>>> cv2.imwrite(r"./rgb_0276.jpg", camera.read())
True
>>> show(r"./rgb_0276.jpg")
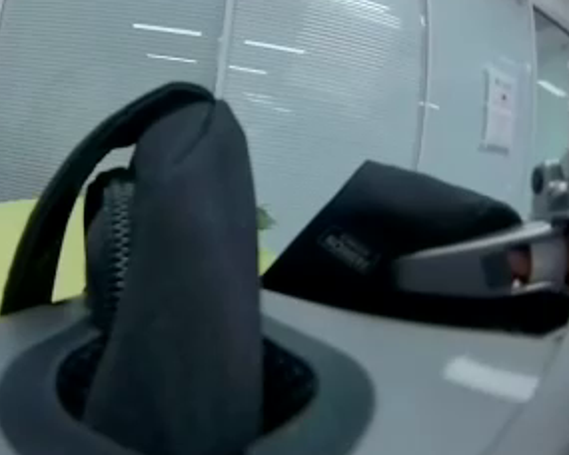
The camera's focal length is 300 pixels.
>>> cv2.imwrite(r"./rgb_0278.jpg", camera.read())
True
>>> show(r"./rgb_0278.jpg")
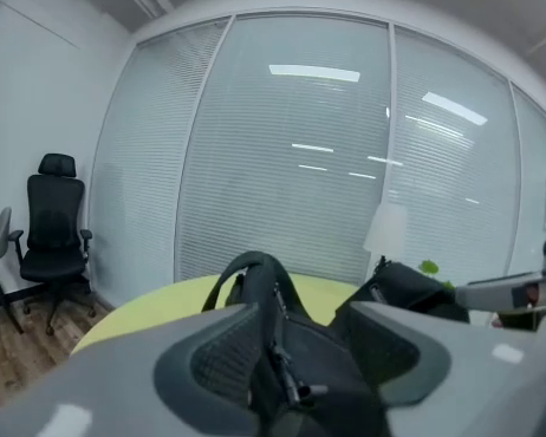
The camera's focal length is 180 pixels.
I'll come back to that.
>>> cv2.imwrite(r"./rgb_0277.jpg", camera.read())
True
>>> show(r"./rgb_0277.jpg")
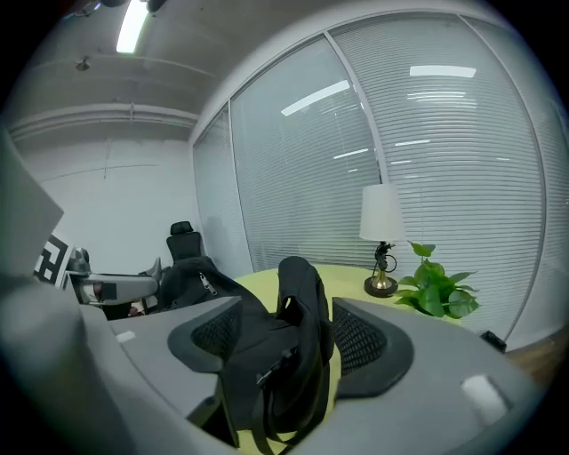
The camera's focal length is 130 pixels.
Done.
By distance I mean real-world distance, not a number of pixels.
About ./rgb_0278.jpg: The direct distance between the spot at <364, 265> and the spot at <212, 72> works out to 1.45 m.
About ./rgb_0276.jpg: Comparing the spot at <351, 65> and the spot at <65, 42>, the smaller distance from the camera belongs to the spot at <65, 42>.
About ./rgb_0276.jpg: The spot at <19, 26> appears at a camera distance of 0.76 m.
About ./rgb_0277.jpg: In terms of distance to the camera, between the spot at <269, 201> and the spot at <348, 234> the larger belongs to the spot at <269, 201>.
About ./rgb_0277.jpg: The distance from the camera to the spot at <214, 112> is 1.25 m.
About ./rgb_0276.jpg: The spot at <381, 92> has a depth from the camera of 1.51 m.
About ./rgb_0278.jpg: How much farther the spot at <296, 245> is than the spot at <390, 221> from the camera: 0.34 m.
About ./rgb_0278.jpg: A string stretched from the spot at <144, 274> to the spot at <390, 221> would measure 1.45 m.
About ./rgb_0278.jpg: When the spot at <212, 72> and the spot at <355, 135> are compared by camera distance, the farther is the spot at <212, 72>.
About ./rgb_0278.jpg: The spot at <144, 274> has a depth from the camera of 1.09 m.
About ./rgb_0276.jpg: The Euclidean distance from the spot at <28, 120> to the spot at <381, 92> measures 1.74 m.
